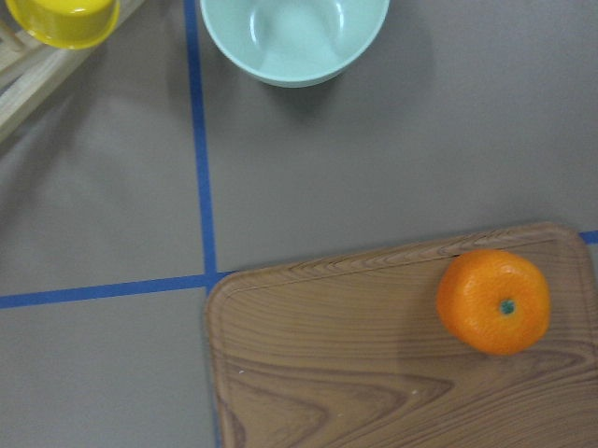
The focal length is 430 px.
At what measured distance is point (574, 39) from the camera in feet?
1.169

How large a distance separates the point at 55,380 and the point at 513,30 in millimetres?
470

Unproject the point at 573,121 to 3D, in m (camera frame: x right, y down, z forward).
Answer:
(0.223, -0.085, 0.352)

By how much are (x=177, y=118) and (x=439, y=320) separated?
0.867 ft

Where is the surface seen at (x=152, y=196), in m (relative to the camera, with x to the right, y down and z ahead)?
(-0.120, -0.025, 0.356)

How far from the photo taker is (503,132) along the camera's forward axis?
1.159 ft

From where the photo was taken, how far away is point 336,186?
1.159 feet

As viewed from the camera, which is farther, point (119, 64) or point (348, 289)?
point (119, 64)

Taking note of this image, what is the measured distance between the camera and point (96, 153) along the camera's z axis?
359 millimetres

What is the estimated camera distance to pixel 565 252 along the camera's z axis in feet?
1.092

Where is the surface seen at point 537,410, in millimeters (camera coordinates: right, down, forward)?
(178, 137, 323)

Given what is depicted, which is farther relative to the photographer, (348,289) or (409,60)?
(409,60)

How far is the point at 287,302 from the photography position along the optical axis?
0.334 m

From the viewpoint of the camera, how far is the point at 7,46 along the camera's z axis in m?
0.307

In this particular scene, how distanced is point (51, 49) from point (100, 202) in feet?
0.395

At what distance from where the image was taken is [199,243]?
35.3 cm

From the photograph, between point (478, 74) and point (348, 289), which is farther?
point (478, 74)

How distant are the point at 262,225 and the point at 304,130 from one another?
85 millimetres

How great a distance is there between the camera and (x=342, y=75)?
0.358 metres

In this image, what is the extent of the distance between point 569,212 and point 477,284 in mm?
124

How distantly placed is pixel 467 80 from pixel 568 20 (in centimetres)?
9.9
